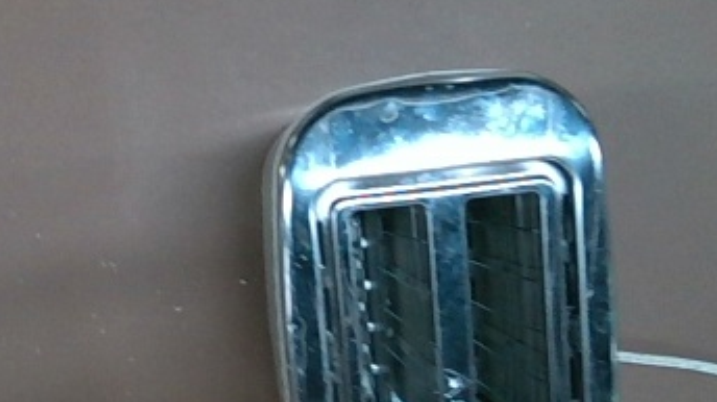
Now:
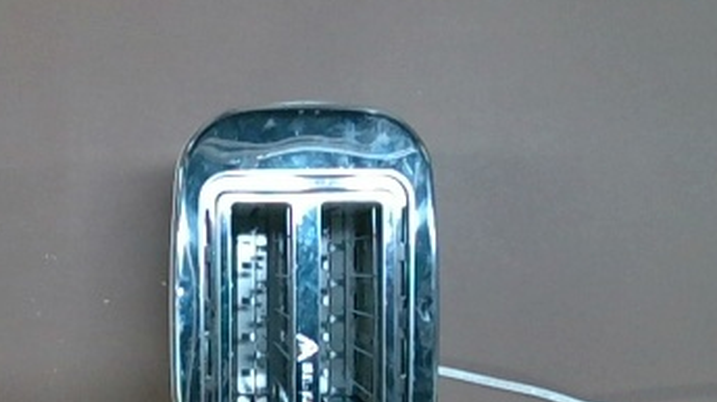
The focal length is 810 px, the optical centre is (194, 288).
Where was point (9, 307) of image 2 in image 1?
[67, 326]
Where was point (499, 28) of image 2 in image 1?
out of view
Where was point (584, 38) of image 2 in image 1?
out of view
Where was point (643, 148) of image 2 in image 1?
out of view
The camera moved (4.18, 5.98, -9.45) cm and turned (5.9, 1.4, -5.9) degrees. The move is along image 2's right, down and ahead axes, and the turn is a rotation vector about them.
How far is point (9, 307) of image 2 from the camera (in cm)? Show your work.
Match in image 1: (67, 326)
Lens distortion: small
With the camera's turn undone = (67, 326) rotated by (-5.9, -1.4, 5.9) degrees = (38, 396)
Disparity in y = 396 − 307 = 89 px
Pixels from centre = 396 − 288 = 108 px
Depth = (focal length × move down − pixels from centre × move ahead) ÷ disparity = (810 × 5.98 − 108 × (-9.45)) ÷ 89 = (4843.8 − (-1020.6)) ÷ 89 = 5864.4 ÷ 89 = 65.9 cm
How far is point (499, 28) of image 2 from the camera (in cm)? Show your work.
Match in image 1: out of view, so can't triangulate
Estimated depth ≈ 63.7 cm
